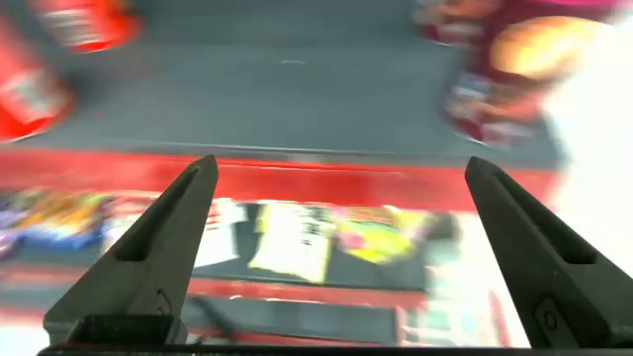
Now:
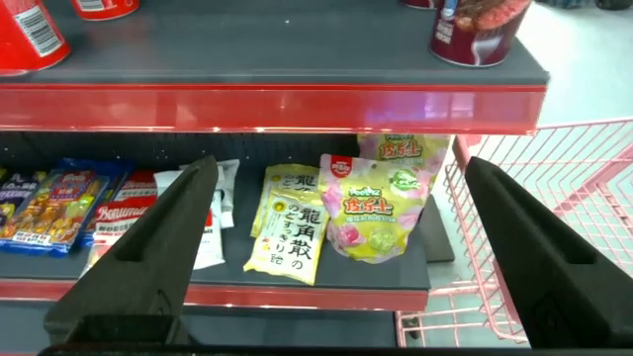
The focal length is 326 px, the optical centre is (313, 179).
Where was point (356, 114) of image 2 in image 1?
[363, 192]
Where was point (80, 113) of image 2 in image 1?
[78, 181]
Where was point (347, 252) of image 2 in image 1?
[353, 253]
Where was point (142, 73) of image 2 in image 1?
[137, 145]
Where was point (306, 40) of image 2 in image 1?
[310, 93]
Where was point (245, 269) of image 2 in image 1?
[252, 267]
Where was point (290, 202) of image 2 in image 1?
hidden
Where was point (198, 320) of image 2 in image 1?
hidden
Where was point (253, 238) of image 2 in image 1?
[258, 234]
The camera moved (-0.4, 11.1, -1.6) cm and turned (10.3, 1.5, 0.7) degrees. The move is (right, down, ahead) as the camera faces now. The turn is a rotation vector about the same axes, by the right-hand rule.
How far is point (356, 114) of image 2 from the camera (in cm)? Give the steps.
In image 1: (363, 192)
Lens distortion: small
Corrected for the turn = (363, 192) rotated by (-10.3, -1.5, -0.7) degrees = (356, 251)
Shift in y = 251 - 114 = 137 px
Pixels from centre = 251 - 179 = 72 px
Depth = (focal length · move down - pixels from centre · move ahead) / shift = (326 · 11.1 - 72 · (-1.6)) / 137 = (3618.6 - (-115.2)) / 137 = 3733.8 / 137 = 27.3 cm
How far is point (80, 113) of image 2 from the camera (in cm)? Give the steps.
In image 1: (78, 181)
Lens distortion: small
Corrected for the turn = (78, 181) rotated by (-10.3, -1.5, -0.7) degrees = (61, 244)
Shift in y = 244 - 113 = 131 px
Pixels from centre = 244 - 179 = 65 px
Depth = (focal length · move down - pixels from centre · move ahead) / shift = (326 · 11.1 - 65 · (-1.6)) / 131 = (3618.6 - (-104)) / 131 = 3722.6 / 131 = 28.4 cm
